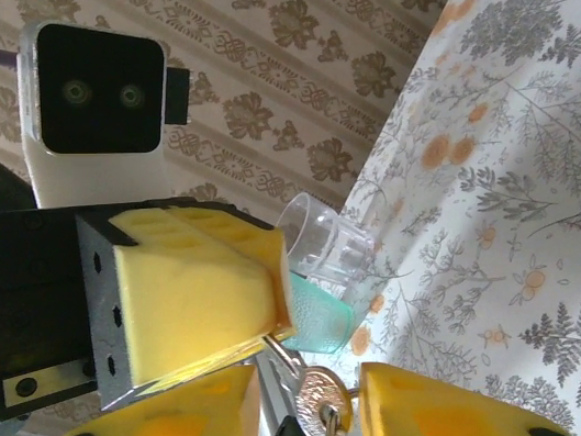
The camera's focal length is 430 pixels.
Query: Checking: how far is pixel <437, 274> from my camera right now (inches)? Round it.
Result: 14in
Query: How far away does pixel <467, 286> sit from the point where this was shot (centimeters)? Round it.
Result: 32cm
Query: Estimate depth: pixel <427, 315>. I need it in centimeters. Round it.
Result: 34cm
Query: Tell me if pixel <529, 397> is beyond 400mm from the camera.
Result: no
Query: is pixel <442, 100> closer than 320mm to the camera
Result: no
